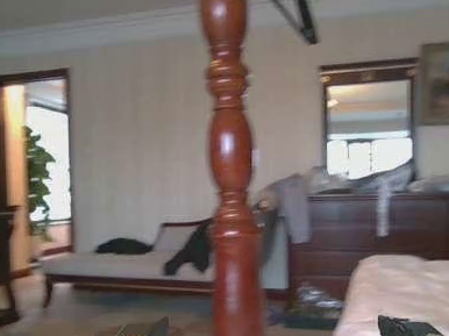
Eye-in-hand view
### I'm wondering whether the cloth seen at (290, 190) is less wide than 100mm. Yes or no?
No.

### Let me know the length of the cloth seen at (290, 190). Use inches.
Roughly 18.5in at its longest.

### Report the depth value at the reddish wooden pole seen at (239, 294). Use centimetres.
Looks like 76.0cm.

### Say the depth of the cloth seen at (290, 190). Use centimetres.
It's roughly 328.2cm from the lens.

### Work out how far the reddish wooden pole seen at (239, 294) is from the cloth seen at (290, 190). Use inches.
Just about 100.9in.

